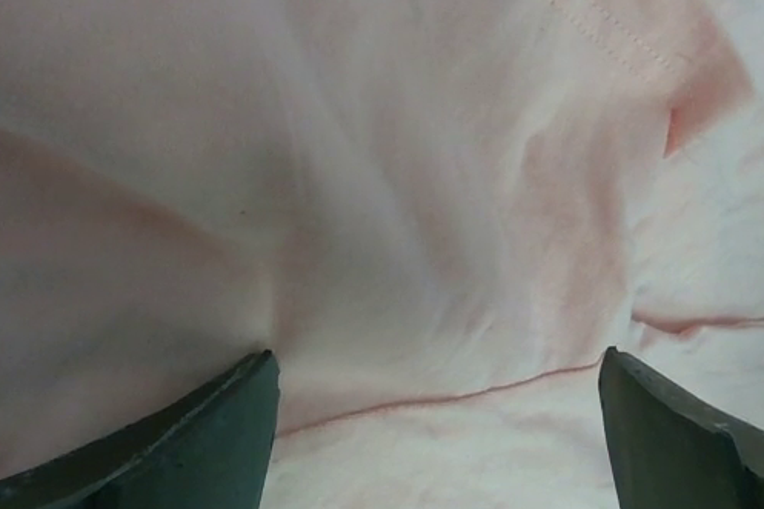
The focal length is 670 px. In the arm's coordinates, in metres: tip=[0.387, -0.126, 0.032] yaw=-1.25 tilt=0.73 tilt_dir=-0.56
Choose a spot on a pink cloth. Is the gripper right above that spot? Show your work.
Pink cloth: pixel (428, 148)
Spot straight below the gripper: (400, 336)
Offset right in the image: about 0.010 m
Offset up in the image: about 0.044 m
Image right, in the arm's axes = (cos(yaw), sin(yaw)) = (cos(-1.25), sin(-1.25)) = (0.315, -0.949)
Image up, in the arm's axes = (-sin(yaw), cos(yaw)) = (0.949, 0.315)
Move = offset right * image right + offset up * image up = 0.010 * (0.315, -0.949) + 0.044 * (0.949, 0.315) = (0.045, 0.004) m
Goal = tip + move = (0.387, -0.126) + (0.045, 0.004) = (0.432, -0.122) m
Distance to move = sqrt(0.045^2 + 0.004^2) = 0.045 m
Lined up (within 0.02 m)? 0.045 >= 0.02, so no
